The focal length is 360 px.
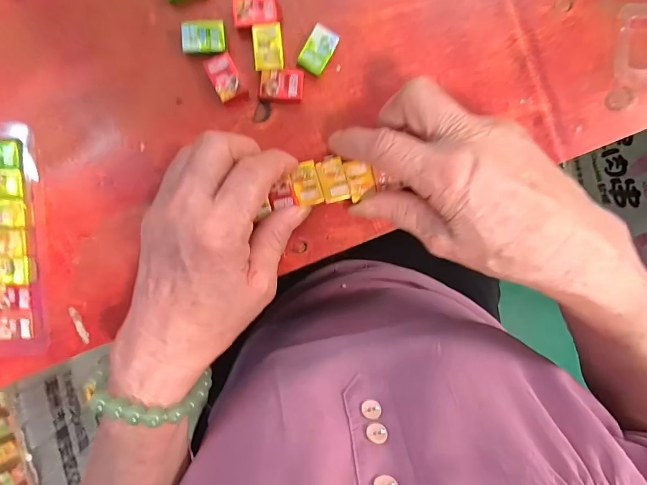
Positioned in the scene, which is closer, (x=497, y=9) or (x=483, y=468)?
(x=483, y=468)

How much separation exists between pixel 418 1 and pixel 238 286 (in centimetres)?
20.5

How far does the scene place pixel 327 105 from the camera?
0.228m

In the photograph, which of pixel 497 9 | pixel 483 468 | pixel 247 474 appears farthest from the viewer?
pixel 497 9

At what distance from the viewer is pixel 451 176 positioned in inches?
6.68

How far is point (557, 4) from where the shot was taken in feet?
0.746

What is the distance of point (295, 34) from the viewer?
0.224 meters

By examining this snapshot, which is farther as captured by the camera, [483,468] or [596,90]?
[596,90]

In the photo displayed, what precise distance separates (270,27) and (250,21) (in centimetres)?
1.2

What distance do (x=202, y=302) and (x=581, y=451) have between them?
201mm

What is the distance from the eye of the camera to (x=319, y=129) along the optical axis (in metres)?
0.229

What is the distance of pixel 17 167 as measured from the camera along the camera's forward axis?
0.712ft

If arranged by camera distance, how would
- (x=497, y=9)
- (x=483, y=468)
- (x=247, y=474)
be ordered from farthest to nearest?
(x=497, y=9), (x=247, y=474), (x=483, y=468)

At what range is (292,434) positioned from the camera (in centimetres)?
20.8

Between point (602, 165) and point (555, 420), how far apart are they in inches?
32.69

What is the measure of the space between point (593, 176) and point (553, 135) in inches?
30.49

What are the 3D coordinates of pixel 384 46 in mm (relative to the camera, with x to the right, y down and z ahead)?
(38, -123, 226)

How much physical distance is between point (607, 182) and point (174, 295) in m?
0.956

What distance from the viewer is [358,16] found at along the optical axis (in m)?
0.225

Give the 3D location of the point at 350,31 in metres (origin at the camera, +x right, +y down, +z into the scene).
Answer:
(0.017, -0.131, 0.224)

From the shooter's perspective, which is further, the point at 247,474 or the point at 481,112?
the point at 481,112

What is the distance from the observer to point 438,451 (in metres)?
0.193

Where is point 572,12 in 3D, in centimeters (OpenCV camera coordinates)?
(15.7, -14.5, 22.8)
